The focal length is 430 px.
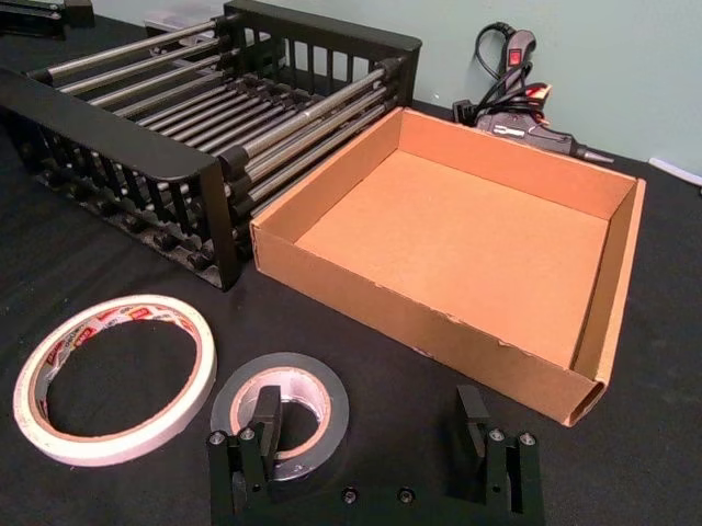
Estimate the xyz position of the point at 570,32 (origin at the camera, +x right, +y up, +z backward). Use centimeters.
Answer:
(19.0, 20.8, -37.5)

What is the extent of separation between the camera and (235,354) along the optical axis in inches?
9.24

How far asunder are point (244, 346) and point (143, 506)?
8.7 cm

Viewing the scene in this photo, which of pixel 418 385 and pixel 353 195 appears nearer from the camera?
pixel 418 385

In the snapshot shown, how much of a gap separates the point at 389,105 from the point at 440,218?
4.56 inches

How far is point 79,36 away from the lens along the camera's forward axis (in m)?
0.61

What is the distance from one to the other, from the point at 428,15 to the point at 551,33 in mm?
121

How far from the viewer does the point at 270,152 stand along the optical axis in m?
0.27

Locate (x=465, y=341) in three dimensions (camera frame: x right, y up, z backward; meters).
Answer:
(0.056, -0.036, -0.215)

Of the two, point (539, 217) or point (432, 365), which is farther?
point (539, 217)

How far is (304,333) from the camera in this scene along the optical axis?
0.25 metres

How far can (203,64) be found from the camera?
1.393 ft

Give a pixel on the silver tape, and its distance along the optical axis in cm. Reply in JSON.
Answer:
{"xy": [335, 412], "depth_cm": 19.3}

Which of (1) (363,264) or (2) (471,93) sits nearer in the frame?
(1) (363,264)

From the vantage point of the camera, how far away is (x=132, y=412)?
8.19 inches

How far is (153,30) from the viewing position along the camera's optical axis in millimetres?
518

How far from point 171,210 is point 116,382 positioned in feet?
0.42

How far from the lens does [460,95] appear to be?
462 millimetres
